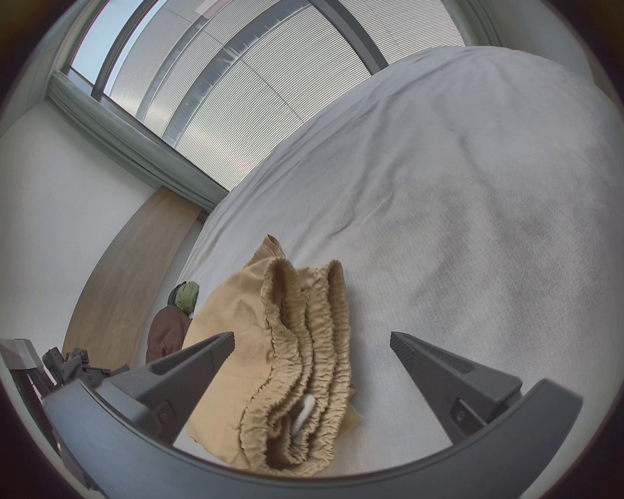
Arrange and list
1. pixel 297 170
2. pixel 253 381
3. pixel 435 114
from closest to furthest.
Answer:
pixel 253 381, pixel 435 114, pixel 297 170

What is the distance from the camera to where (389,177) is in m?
0.168

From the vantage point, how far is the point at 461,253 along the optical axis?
89 millimetres

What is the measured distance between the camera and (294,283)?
0.129m

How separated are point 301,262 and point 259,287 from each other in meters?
0.055

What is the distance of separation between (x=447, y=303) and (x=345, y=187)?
0.580 ft

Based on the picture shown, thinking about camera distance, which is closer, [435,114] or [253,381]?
[253,381]

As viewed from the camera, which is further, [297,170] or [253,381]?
[297,170]

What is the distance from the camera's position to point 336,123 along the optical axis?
41.2 centimetres

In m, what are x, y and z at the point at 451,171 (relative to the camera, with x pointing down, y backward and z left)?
(-0.072, -0.118, -0.128)

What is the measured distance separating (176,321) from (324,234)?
50.7 cm

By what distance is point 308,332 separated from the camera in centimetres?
11.4

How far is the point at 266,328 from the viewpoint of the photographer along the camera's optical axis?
0.459 feet

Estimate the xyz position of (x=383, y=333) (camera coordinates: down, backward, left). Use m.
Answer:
(0.056, -0.102, -0.049)

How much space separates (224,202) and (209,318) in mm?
1029

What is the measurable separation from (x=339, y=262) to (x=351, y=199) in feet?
0.321

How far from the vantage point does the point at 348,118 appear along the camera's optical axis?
37.6 cm

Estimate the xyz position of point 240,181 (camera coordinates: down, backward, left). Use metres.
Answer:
(-0.525, -1.194, 0.549)

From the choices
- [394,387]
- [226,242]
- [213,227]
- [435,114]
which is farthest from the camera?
[213,227]

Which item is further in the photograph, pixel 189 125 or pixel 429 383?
pixel 189 125

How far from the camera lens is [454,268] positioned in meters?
0.088

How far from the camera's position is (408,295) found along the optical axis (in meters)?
0.103

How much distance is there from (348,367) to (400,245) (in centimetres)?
9.7
